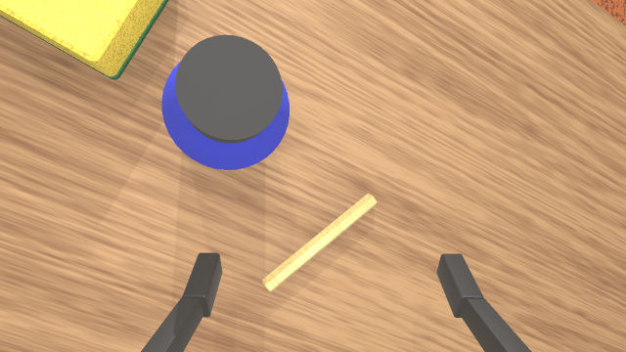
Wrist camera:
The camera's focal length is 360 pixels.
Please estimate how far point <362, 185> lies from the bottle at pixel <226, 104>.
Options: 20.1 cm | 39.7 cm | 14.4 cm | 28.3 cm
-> 14.4 cm
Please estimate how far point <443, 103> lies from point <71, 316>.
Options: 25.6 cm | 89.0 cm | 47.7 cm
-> 25.6 cm
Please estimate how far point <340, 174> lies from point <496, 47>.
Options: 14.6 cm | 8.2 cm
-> 14.6 cm
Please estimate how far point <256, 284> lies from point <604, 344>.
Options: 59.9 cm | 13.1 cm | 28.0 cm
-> 28.0 cm
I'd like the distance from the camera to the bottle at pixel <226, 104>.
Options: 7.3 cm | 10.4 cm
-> 10.4 cm
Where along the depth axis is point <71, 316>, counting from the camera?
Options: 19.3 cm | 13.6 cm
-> 19.3 cm
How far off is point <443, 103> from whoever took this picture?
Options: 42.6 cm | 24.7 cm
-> 24.7 cm
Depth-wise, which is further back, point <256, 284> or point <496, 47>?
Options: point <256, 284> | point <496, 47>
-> point <496, 47>
